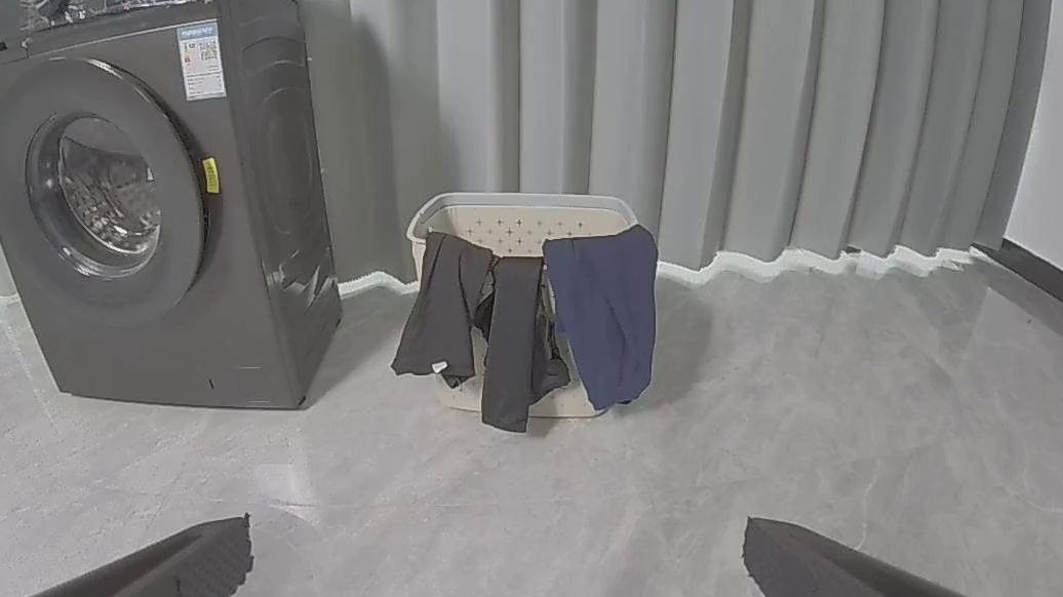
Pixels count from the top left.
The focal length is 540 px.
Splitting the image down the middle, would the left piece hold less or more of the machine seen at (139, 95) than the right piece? more
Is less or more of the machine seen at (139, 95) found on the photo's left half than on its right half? more
